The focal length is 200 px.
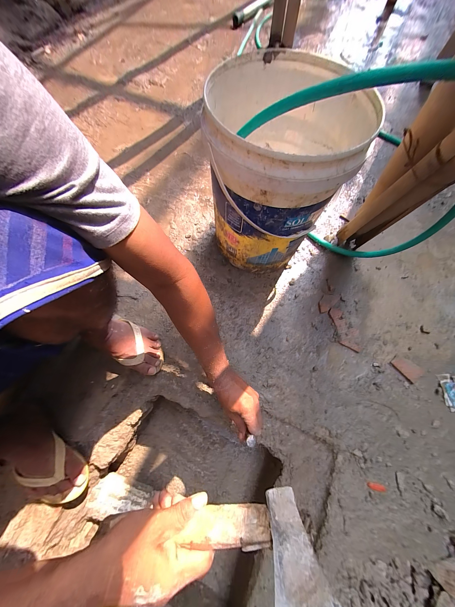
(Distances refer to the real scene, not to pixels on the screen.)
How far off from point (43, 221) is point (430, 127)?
0.556 meters

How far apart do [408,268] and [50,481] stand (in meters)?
1.088

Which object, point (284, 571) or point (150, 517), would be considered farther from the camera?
point (150, 517)

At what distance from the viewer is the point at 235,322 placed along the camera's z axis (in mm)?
585

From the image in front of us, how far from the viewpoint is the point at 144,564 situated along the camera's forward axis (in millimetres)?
198

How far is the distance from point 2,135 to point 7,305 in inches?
4.09

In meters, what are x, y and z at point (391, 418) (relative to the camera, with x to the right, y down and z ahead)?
(0.401, 0.282, 0.493)

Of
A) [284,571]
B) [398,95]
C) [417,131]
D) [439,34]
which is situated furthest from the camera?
[439,34]

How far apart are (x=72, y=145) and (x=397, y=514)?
794 millimetres

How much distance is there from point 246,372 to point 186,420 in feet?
1.096

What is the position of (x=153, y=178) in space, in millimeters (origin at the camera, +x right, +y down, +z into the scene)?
(-275, -460, 744)

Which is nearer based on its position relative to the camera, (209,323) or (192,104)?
(209,323)

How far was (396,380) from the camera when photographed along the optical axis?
52.6 cm

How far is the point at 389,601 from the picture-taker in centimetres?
36.8

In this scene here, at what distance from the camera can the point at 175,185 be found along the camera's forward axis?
2.448ft

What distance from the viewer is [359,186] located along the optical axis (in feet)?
2.596

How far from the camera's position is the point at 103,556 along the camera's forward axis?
200 mm

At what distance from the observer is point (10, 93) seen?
0.121 m

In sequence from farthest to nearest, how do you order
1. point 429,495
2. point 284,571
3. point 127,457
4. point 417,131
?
point 127,457
point 429,495
point 417,131
point 284,571

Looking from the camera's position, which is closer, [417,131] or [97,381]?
[417,131]

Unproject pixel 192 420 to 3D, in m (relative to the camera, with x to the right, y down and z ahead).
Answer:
(-0.122, 0.404, 0.693)

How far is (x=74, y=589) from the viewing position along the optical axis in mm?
184

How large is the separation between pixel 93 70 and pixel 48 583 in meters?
1.619
